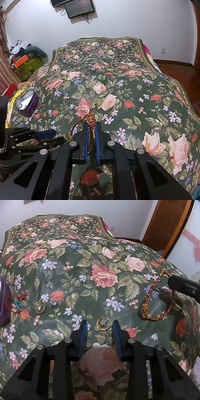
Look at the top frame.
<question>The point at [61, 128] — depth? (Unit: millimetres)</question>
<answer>208 mm.</answer>
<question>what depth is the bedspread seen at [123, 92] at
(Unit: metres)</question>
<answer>0.196 m.</answer>
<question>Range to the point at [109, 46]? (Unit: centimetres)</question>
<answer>62.4 cm.</answer>
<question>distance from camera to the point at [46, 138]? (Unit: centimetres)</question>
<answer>18.6 cm.</answer>
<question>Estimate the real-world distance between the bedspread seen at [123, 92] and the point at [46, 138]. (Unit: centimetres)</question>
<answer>20.4 cm.</answer>
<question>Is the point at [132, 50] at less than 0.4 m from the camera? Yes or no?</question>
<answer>No.</answer>
